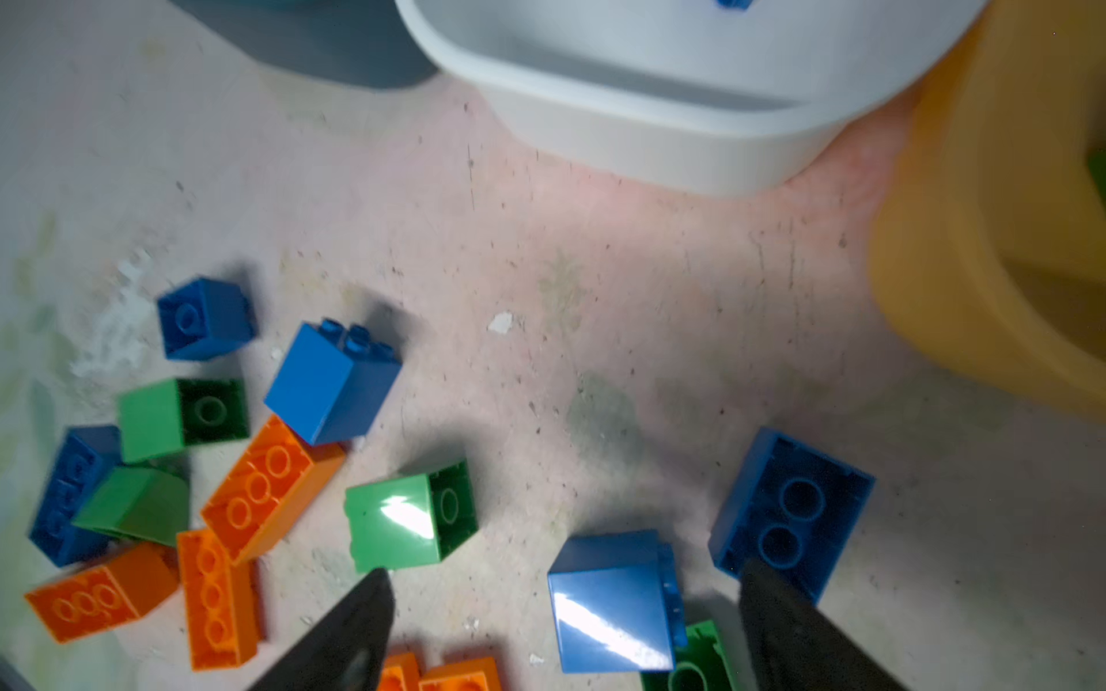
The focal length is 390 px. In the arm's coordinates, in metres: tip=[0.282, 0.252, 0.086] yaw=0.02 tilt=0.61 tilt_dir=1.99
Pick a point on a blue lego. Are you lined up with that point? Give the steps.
Blue lego: pixel (612, 574)
Where the gripper would land if it went straight down: (603, 504)
Gap right in the picture: about 0.008 m
Gap up in the picture: about -0.013 m
Picture right, in the arm's axes = (cos(yaw), sin(yaw)) = (cos(0.02), sin(0.02)) = (1.000, 0.020)
Picture up, in the arm's axes = (-sin(yaw), cos(yaw)) = (-0.020, 1.000)
Move = gap right * picture right + gap up * picture up = 0.008 * (1.000, 0.020) + (-0.013) * (-0.020, 1.000) = (0.008, -0.013) m
Goal = tip + move = (0.282, 0.252) + (0.008, -0.013) = (0.290, 0.239) m
Length of the move = sqrt(0.008^2 + (-0.013)^2) = 0.015 m
Lined up (within 0.02 m)? 0.015 < 0.02, so yes
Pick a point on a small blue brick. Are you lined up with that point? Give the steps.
Small blue brick: pixel (340, 370)
Where the gripper would land if it went straight down: (603, 504)
Gap right in the picture: about -0.105 m
Gap up in the picture: about 0.053 m
Picture right, in the arm's axes = (cos(yaw), sin(yaw)) = (cos(0.02), sin(0.02)) = (1.000, 0.020)
Picture up, in the arm's axes = (-sin(yaw), cos(yaw)) = (-0.020, 1.000)
Move = gap right * picture right + gap up * picture up = -0.105 * (1.000, 0.020) + 0.053 * (-0.020, 1.000) = (-0.106, 0.051) m
Goal = tip + move = (0.282, 0.252) + (-0.106, 0.051) = (0.176, 0.303) m
Length of the move = sqrt((-0.106)^2 + 0.051^2) = 0.118 m
Lined up (within 0.02 m)? 0.118 >= 0.02, so no
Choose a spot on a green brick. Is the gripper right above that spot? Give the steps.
Green brick: pixel (412, 516)
Where the gripper would land if it went straight down: (603, 504)
Gap right in the picture: about -0.070 m
Gap up in the picture: about -0.001 m
Picture right, in the arm's axes = (cos(yaw), sin(yaw)) = (cos(0.02), sin(0.02)) = (1.000, 0.020)
Picture up, in the arm's axes = (-sin(yaw), cos(yaw)) = (-0.020, 1.000)
Move = gap right * picture right + gap up * picture up = -0.070 * (1.000, 0.020) + (-0.001) * (-0.020, 1.000) = (-0.070, -0.002) m
Goal = tip + move = (0.282, 0.252) + (-0.070, -0.002) = (0.212, 0.250) m
Length of the move = sqrt((-0.070)^2 + (-0.002)^2) = 0.070 m
Lined up (within 0.02 m)? 0.070 >= 0.02, so no
